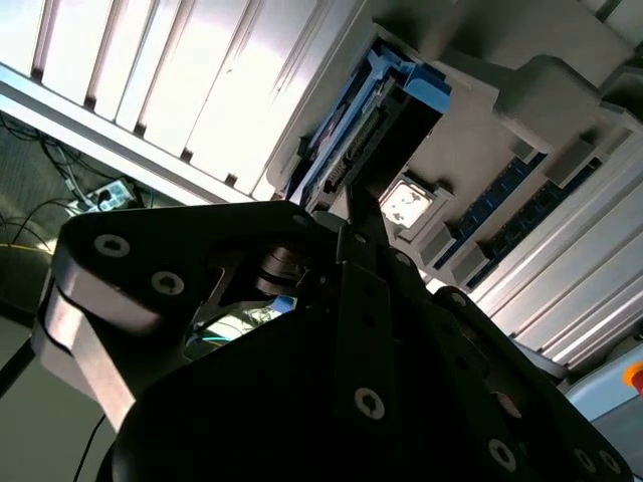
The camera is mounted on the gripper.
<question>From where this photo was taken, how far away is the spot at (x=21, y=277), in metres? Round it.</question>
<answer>1.42 m</answer>
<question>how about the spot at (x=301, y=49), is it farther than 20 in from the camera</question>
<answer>no</answer>
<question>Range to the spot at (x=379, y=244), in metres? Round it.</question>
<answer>0.13 m</answer>
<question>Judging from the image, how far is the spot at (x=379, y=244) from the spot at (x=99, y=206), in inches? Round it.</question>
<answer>52 in</answer>
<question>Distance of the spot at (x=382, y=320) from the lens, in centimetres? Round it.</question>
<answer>9 cm</answer>
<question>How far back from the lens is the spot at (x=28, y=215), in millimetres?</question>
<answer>1297 mm</answer>
